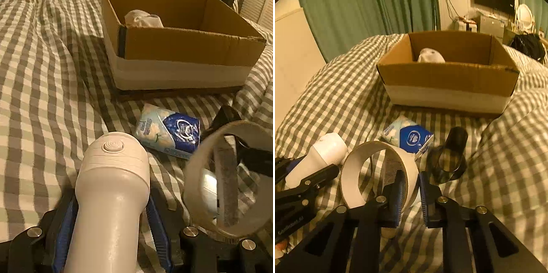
The box seen at (181, 50) is how far from the white bottle seen at (108, 217)? No need to be exact.
Answer: 198 mm
Need the closer of the point at (18, 160) and the white bottle seen at (108, 217) to the camera.
Answer: the white bottle seen at (108, 217)
What's the distance to the box seen at (181, 50) from the camera position? No need to be exact.
Answer: 213 mm
Out of the point at (49, 65) and the point at (128, 182), which one is the farther away?
Answer: the point at (49, 65)
Less than 110 mm from the camera: is that where the point at (44, 256) is? Reply YES or NO.
Answer: YES
Can you tell how far the point at (178, 4) is from the camera? No need to be exact.
Answer: 328 mm
please estimate depth for the point at (10, 111)
No need to be exact.
Answer: 131 mm
Give the depth of the point at (252, 155) relative to the camera. No need to be exact.
Answer: 141 mm
